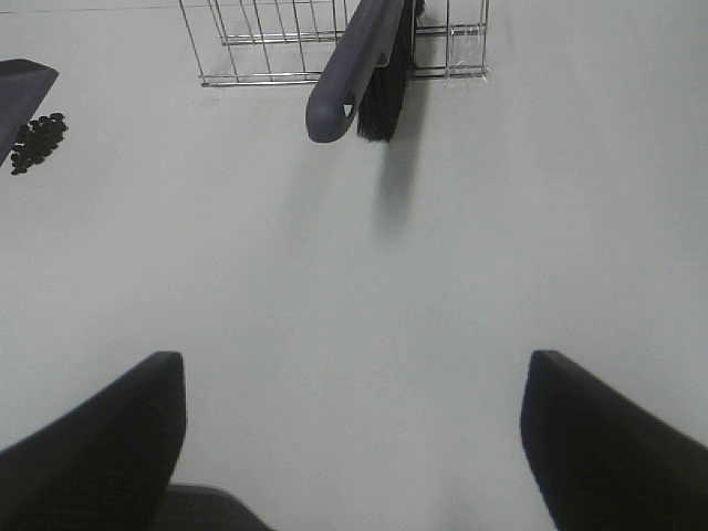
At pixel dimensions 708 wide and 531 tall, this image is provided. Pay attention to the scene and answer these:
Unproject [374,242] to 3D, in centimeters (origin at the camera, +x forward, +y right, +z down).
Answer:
(43.5, 1.6, -0.3)

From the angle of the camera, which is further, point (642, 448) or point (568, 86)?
point (568, 86)

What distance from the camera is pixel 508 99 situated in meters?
0.54

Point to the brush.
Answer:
(354,66)

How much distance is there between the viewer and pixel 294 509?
12.58 inches

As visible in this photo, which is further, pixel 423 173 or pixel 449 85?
pixel 449 85

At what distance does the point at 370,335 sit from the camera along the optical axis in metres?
0.38

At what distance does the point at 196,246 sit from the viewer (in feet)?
1.47

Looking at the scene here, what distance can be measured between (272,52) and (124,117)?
17.4 centimetres

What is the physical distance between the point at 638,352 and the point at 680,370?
2.5cm

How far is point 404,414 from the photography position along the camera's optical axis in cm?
34.8

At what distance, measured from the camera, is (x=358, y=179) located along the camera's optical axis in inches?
18.94

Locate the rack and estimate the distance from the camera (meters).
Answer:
[254, 43], 0.631 meters

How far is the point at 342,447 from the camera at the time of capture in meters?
0.34

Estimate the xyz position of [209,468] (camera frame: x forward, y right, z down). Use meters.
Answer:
(0.337, -0.087, 0.134)

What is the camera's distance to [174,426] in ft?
0.36

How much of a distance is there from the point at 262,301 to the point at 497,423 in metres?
0.18

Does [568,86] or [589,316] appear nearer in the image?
[589,316]

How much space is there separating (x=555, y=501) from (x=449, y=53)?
547mm

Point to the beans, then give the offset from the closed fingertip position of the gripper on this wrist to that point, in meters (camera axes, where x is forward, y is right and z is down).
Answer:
(34,138), offset (0.430, -0.315, -0.137)

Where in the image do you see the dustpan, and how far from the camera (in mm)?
[17,82], 614 mm
